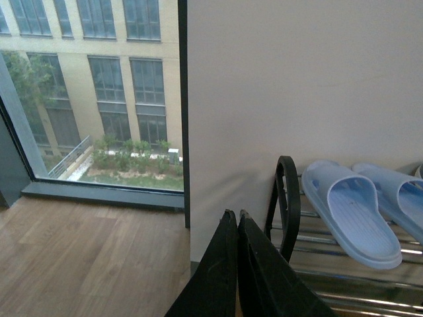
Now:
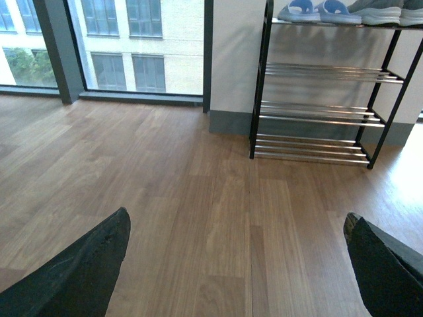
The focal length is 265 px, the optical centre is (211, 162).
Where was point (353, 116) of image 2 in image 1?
hidden
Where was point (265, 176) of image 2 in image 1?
hidden
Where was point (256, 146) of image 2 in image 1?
hidden
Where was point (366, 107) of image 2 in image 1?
hidden
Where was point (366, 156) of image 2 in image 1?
hidden
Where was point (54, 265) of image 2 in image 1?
on the gripper
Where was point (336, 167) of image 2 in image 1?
hidden
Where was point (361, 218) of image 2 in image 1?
on the gripper
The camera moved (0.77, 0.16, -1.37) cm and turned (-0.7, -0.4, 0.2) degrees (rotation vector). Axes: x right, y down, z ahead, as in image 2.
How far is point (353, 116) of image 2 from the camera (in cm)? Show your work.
Same point in image 1: hidden, so can't triangulate
Depth by eye ≈ 118.6 cm
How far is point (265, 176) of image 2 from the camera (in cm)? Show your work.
Same point in image 1: hidden, so can't triangulate
Depth by eye ≈ 98.3 cm
